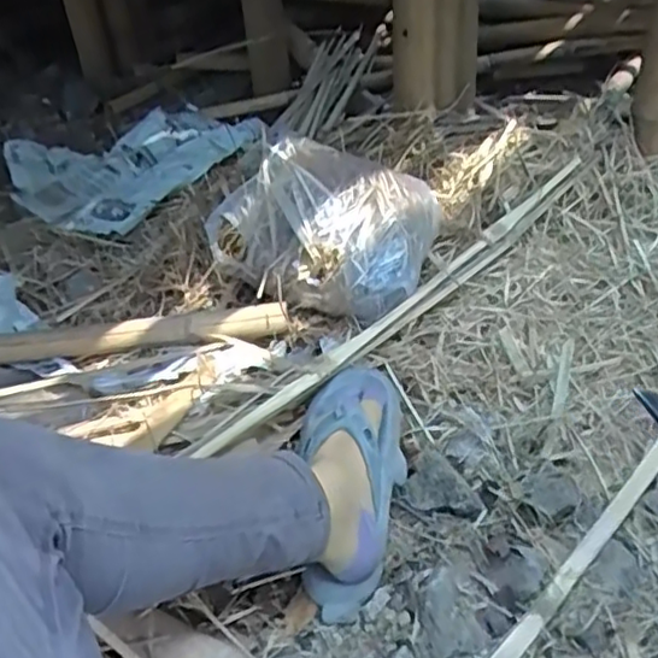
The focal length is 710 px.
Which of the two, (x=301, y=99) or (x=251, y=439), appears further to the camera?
(x=301, y=99)

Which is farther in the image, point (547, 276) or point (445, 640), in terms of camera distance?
point (547, 276)

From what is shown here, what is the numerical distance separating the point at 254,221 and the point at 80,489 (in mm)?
560

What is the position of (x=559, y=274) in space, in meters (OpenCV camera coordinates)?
(0.343, -0.082, 1.056)

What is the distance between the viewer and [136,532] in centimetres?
52.1

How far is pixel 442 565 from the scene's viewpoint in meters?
0.756

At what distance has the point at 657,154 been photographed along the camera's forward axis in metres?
1.166

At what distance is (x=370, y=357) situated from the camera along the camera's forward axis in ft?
3.065

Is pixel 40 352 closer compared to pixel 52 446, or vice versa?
pixel 52 446

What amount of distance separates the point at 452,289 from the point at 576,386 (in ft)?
0.721

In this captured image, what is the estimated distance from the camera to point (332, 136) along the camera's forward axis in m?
1.409

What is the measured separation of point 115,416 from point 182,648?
32.4 cm

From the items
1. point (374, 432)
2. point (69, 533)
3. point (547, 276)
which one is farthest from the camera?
point (547, 276)

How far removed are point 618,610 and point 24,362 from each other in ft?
2.657

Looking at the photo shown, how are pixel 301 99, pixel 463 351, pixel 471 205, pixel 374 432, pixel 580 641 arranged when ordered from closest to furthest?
pixel 580 641, pixel 374 432, pixel 463 351, pixel 471 205, pixel 301 99

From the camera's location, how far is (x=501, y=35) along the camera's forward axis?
1.587 m

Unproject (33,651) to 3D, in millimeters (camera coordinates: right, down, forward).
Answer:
(-155, 169, 373)

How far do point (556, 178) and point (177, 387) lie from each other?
0.687m

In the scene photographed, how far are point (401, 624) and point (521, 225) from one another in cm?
62.7

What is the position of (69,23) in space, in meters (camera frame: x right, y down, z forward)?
(-0.651, -0.766, 1.780)

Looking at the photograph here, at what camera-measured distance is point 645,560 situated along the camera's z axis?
2.452 ft

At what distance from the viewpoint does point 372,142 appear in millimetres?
1366

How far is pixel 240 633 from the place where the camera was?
70.0cm
